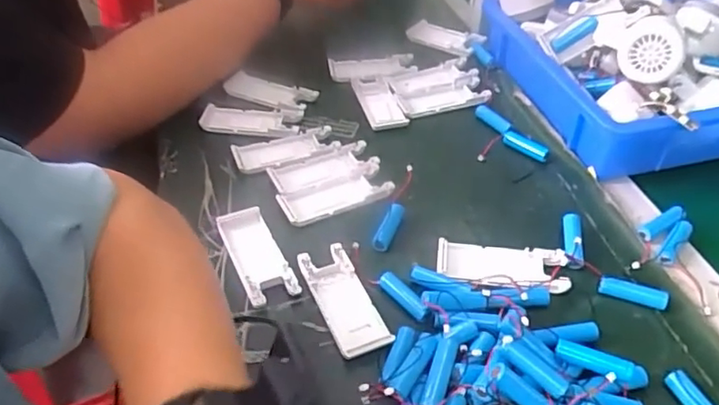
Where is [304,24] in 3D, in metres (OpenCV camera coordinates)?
(-0.085, -0.276, 0.909)

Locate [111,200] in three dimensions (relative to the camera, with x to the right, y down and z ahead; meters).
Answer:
(-0.149, -0.001, 0.350)

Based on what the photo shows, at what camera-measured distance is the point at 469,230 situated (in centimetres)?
52.3

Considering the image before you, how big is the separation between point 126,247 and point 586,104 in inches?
16.19

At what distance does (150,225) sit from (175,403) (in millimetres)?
119

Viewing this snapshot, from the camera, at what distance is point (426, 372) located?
0.403m

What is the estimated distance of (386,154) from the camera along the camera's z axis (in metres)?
0.596

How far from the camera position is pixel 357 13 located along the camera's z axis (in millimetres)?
872

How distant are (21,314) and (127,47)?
38.2 centimetres

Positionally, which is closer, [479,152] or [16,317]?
[16,317]

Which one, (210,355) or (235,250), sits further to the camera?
(235,250)

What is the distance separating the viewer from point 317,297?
0.461m

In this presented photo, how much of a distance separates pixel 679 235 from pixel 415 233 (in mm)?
220

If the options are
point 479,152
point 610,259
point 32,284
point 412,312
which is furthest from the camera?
point 479,152

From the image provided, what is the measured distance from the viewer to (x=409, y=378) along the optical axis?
15.91 inches

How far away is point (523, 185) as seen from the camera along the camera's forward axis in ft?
1.855

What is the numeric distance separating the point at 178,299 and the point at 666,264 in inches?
15.36

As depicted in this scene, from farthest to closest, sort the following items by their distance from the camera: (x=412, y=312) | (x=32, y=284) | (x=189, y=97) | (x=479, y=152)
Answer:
(x=189, y=97) → (x=479, y=152) → (x=412, y=312) → (x=32, y=284)

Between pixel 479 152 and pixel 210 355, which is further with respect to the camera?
pixel 479 152

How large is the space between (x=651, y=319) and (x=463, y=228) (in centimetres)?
16.5

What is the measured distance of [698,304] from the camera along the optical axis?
459 millimetres

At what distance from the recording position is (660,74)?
54.7 cm

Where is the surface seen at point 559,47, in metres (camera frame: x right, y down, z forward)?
(0.205, -0.158, 0.599)
